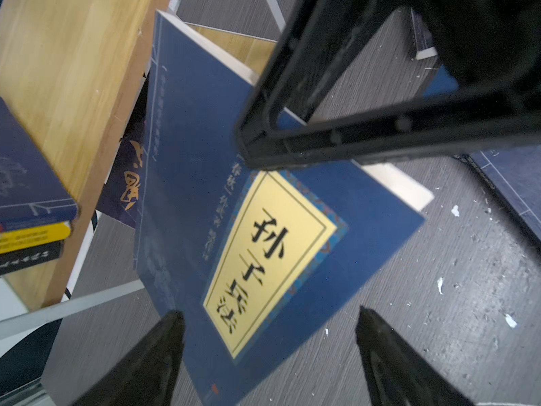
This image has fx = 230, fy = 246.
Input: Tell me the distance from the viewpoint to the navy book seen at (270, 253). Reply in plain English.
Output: Around 95mm.
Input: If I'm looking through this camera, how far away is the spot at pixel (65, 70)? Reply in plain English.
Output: 159mm or so.
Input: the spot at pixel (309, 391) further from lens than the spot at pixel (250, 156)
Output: yes
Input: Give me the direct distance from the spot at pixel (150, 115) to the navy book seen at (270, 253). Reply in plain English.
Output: My estimate is 103mm.
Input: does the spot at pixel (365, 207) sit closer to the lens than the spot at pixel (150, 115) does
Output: yes
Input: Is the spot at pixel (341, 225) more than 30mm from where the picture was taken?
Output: yes
